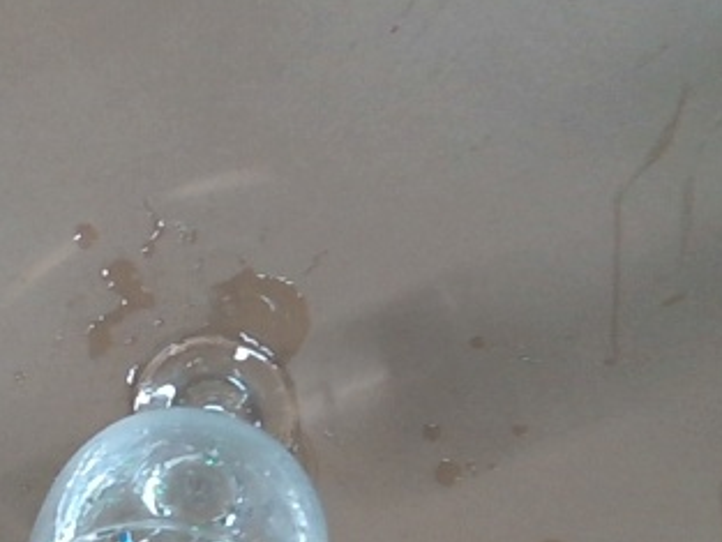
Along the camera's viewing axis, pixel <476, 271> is 372 millimeters out.
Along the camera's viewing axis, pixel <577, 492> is 386 millimeters out.
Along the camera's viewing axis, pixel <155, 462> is 173 millimeters out.
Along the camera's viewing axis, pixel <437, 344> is 373 millimeters out.
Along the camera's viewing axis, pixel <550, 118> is 369 millimeters out.
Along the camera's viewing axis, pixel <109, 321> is 358 millimeters out.
